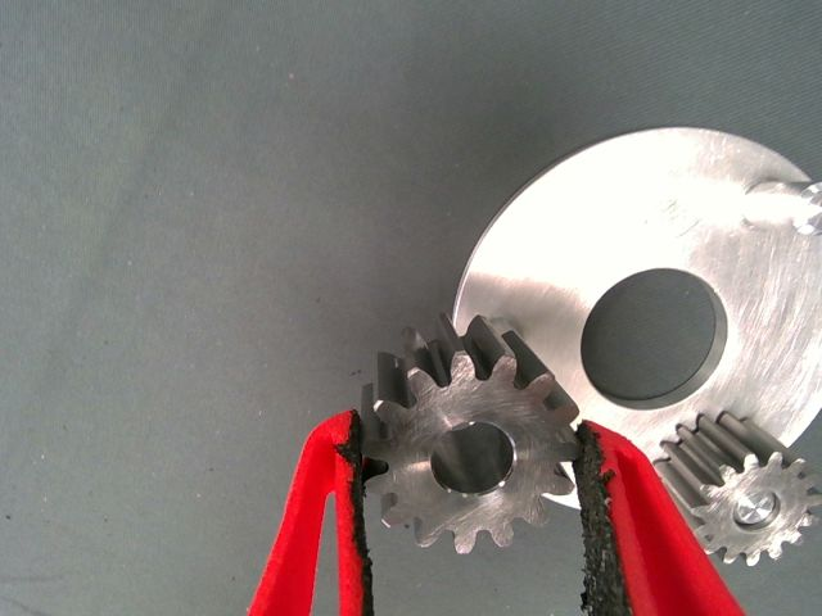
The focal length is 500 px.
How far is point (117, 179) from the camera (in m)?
0.152
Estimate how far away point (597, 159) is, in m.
0.146
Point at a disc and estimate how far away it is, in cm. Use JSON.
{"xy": [668, 231], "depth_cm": 15.2}
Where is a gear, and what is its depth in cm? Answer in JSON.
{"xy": [470, 449], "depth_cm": 9.7}
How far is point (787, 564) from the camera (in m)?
0.199
